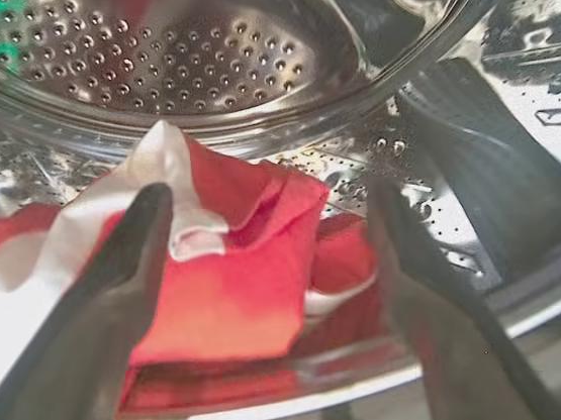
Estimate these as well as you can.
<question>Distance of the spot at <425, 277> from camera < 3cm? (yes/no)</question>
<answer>No</answer>
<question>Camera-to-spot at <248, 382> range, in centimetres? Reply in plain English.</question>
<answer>In this image, the depth of the spot at <248, 382> is roughly 19.9cm.</answer>
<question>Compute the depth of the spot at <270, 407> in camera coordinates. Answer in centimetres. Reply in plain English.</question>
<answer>The range from the camera to the spot at <270, 407> is 18.9cm.</answer>
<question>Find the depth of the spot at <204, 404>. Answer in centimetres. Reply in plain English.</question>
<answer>The camera sees the spot at <204, 404> at a depth of 19.2cm.</answer>
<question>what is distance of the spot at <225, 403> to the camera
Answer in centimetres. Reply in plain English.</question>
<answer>The camera is separated from the spot at <225, 403> by 19.2cm.</answer>
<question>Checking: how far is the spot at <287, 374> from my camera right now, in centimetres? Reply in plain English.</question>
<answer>The spot at <287, 374> appears at a camera distance of 20.0cm.</answer>
